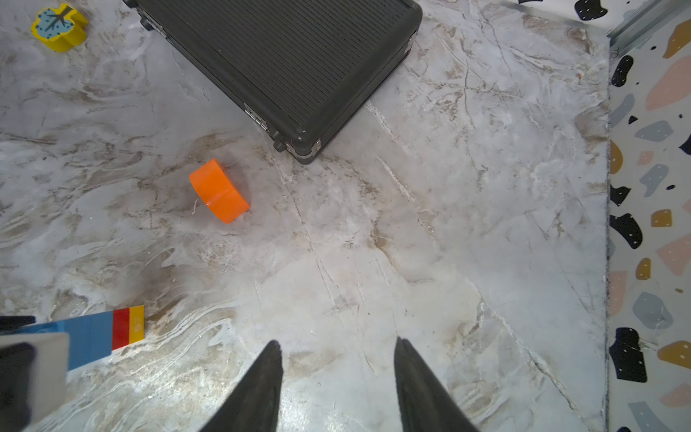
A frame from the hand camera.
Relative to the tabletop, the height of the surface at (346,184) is 0.0cm.
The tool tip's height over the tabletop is 17.5cm.
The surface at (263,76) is 6.3cm above the tabletop.
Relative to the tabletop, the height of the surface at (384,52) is 6.5cm.
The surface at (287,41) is 6.5cm above the tabletop.
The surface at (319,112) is 6.4cm above the tabletop.
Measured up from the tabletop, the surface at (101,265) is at 0.0cm.
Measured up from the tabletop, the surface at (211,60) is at 6.1cm.
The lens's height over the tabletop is 27.8cm.
